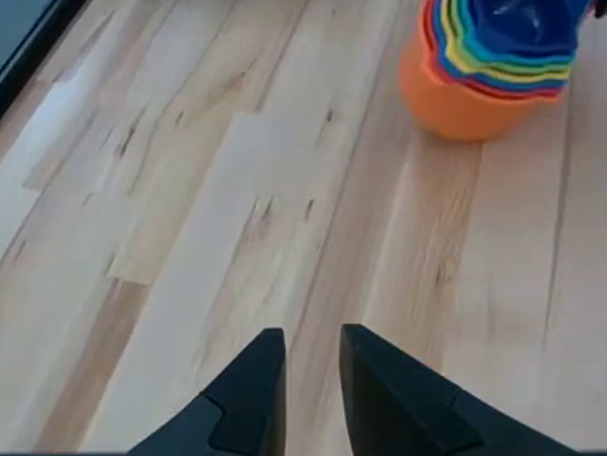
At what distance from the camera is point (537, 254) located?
28.6 cm

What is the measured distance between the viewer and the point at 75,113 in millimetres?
443

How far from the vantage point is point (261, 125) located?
0.388 meters

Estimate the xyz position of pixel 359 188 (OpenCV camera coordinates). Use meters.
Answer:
(0.034, -0.024, 0.337)

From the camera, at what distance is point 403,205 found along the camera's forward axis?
1.057 ft

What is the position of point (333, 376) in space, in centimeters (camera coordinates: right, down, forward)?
(1.5, 7.6, 26.9)

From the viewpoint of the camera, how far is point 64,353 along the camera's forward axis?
1.007 feet

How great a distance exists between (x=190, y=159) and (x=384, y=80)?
150 millimetres

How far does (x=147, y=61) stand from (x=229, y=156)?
0.157 m

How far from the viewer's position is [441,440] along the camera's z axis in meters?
0.062

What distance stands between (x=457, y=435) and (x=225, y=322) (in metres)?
0.246

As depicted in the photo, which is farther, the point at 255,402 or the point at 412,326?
the point at 412,326

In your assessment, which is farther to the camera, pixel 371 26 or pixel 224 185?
pixel 371 26

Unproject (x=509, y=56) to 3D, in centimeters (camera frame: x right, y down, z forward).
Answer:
(10.3, -8.6, 27.8)

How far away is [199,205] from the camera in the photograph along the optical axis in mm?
355

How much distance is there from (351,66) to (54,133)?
25.0 centimetres

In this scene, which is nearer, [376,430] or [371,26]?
[376,430]

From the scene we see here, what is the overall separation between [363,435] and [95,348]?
0.843 feet

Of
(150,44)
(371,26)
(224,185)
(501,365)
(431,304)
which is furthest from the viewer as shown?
(150,44)

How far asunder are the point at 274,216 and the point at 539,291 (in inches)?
6.12

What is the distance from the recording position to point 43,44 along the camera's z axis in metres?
0.507

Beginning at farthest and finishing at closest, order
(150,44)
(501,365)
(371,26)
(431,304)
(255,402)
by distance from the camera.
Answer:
(150,44), (371,26), (431,304), (501,365), (255,402)

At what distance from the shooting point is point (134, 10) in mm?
522
